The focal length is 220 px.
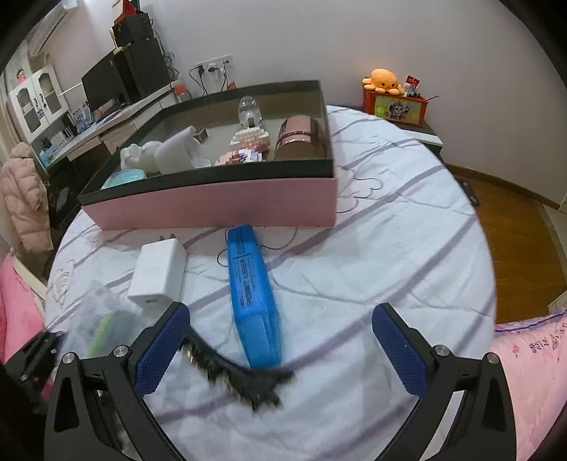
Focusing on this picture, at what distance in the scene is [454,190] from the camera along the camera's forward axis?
0.169 meters

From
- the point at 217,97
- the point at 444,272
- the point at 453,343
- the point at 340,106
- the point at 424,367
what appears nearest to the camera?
the point at 424,367

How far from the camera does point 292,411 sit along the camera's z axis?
0.092m

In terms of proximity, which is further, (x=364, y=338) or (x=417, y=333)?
(x=364, y=338)

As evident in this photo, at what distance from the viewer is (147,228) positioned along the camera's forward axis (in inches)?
7.72

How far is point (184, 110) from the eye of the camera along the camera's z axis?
0.300 meters

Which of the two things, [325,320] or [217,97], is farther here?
[217,97]

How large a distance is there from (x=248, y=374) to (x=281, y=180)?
0.382 feet

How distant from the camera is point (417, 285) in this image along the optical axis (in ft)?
0.402

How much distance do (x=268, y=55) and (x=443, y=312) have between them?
1330 millimetres

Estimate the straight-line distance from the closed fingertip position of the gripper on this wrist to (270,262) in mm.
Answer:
33

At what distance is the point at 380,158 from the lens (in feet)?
0.672

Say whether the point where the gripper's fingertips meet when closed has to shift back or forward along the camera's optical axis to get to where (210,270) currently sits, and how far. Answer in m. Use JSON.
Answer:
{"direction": "forward", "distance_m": 0.028}

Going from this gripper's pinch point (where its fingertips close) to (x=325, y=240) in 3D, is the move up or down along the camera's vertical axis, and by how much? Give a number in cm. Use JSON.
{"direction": "up", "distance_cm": 3.9}

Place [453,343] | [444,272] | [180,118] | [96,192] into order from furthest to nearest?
[180,118]
[96,192]
[444,272]
[453,343]

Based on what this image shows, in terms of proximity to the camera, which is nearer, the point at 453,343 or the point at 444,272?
the point at 453,343

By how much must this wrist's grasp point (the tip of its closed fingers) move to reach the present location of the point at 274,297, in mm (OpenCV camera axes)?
(-4, -2, 6)

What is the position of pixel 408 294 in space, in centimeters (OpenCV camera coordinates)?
(8.3, 3.3, 12.1)

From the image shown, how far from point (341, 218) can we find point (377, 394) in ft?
0.417

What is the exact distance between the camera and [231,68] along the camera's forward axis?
0.950 meters

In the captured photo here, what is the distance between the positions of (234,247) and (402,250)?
12.0 centimetres

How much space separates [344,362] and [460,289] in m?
0.098

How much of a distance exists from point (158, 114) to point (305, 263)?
0.362m

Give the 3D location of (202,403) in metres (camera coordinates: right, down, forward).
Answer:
(-0.045, 0.095, 0.099)

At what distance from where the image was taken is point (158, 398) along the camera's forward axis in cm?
10.0

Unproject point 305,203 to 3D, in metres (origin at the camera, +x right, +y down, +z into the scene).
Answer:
(0.018, -0.027, 0.148)

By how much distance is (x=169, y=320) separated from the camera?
0.087 meters
